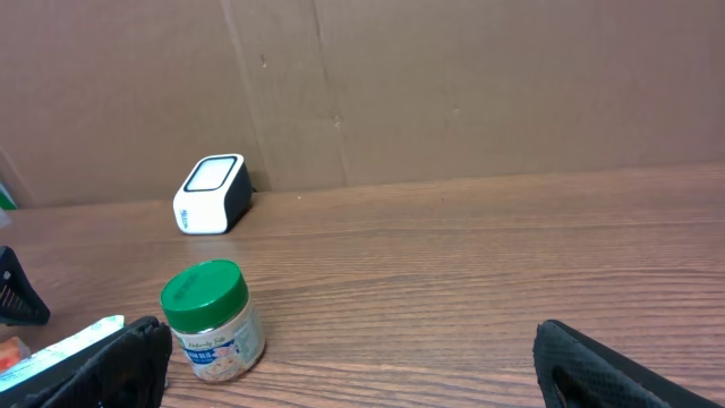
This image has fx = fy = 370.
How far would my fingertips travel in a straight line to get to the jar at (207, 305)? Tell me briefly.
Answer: It's 221 mm.
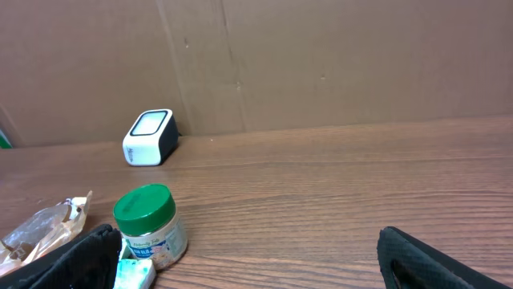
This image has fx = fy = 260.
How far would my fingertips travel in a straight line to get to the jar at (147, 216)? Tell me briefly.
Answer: It's 222 mm.
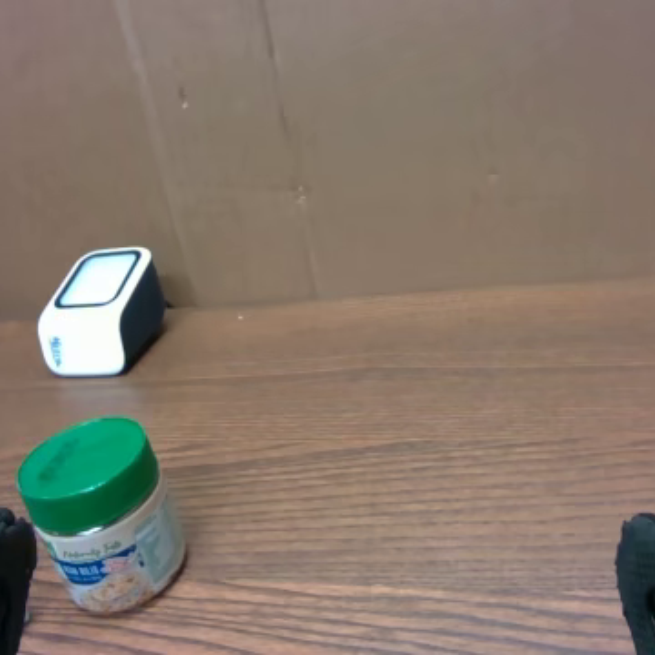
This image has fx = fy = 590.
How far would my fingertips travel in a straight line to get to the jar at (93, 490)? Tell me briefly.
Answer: It's 221 mm.
